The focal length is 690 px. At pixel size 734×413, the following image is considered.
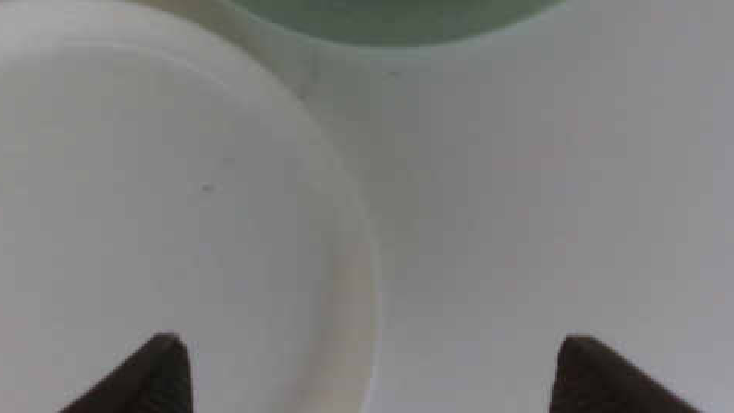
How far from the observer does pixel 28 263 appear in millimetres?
214

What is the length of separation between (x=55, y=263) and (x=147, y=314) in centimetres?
3.3

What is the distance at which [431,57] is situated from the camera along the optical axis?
0.713 ft

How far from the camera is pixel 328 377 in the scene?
0.215 m

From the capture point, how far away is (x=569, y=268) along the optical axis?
0.726 ft

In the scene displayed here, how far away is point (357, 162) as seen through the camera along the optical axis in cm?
21.8

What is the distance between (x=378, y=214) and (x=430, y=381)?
0.182 feet

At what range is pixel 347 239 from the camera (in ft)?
0.696

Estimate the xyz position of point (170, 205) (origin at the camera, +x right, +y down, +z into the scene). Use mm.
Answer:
(-62, 0, 214)

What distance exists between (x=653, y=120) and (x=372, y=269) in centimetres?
9.8

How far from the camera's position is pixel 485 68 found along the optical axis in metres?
0.218

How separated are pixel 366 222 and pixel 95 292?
0.089 meters

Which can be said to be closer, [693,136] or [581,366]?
[581,366]

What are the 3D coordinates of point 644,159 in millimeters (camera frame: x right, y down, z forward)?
(86, -14, 221)

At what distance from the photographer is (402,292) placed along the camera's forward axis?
0.221 meters

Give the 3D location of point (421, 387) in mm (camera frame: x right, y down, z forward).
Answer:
(17, 58, 222)

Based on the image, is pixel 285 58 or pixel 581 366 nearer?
pixel 581 366

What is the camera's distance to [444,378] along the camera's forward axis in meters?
0.222

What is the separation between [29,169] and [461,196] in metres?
0.136

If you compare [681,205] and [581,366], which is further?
[681,205]

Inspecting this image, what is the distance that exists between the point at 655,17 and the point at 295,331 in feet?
0.482
